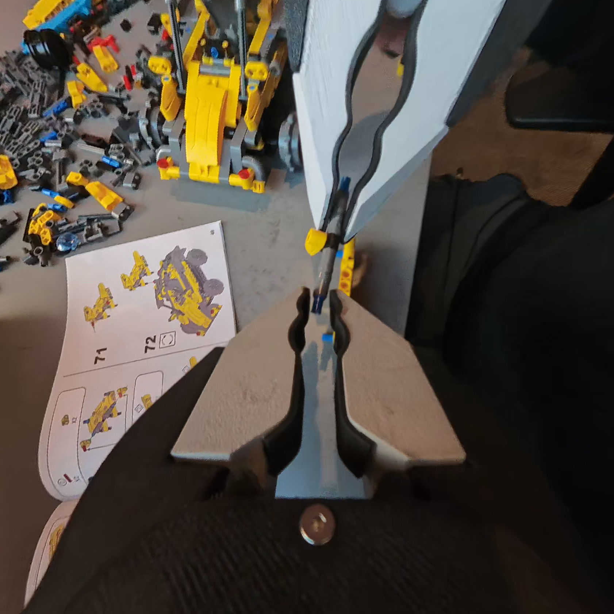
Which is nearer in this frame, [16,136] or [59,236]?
[59,236]

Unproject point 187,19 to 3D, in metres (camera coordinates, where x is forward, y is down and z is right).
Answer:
(0.237, -0.216, -0.089)

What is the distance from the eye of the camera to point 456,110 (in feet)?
0.37

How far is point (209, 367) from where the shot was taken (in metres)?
0.09

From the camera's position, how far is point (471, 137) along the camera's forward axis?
3.420ft

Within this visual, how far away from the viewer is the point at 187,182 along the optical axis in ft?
0.85

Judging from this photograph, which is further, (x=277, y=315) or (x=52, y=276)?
(x=52, y=276)

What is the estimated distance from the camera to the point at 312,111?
12.1 centimetres

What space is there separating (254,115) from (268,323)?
6.91 inches

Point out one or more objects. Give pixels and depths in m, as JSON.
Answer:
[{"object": "yellow vehicle model", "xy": [213, 112], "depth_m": 0.214}, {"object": "yellow connector", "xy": [315, 241], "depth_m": 0.142}, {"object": "open instruction booklet", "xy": [141, 310], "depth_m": 0.227}, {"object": "yellow beam", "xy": [346, 268], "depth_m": 0.194}]

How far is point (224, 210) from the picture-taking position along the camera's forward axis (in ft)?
0.81

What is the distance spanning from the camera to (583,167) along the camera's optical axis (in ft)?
3.15

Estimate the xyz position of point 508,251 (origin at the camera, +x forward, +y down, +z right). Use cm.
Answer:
(26.9, -5.1, 18.9)

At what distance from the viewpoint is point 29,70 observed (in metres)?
0.31

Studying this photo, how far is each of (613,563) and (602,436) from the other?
0.07 meters

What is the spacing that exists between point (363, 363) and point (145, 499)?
0.06 metres

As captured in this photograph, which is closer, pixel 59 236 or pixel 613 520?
pixel 613 520

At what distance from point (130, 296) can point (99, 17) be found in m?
0.32
